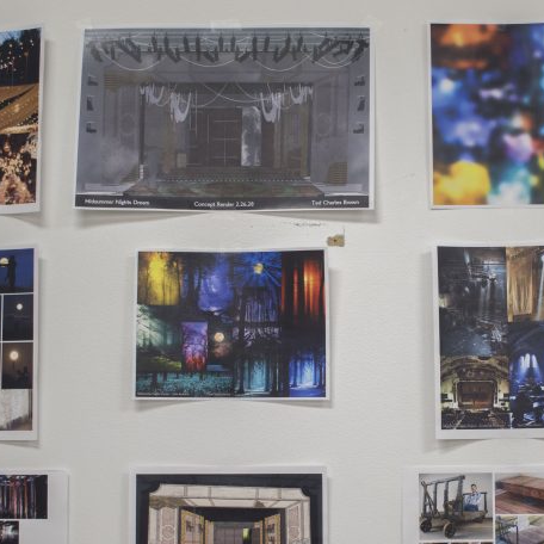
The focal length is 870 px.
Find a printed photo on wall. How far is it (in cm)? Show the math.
Pixel: (224, 117)
Edge pixels: (80, 122), (371, 115)
Span in the image = √((371 − 80)² + (122 − 115)²) = 291 px
True span ≈ 41.3 cm
Distance from the camera = focal length × true span / span in the image = 870 × 41.3 / 291 = 123.5 cm
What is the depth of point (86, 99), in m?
1.235
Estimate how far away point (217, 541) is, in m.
1.209
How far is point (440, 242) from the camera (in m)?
1.223
